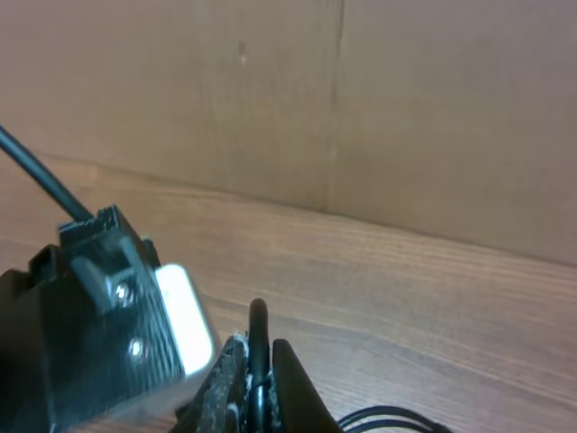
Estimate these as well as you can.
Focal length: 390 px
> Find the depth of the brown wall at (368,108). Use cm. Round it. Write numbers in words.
Forty centimetres.
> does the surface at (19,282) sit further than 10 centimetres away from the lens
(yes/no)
Yes.
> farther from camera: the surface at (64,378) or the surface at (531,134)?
The surface at (531,134).
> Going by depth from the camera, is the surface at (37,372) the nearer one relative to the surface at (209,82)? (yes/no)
Yes.
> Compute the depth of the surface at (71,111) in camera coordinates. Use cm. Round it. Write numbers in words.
Fifty-five centimetres.
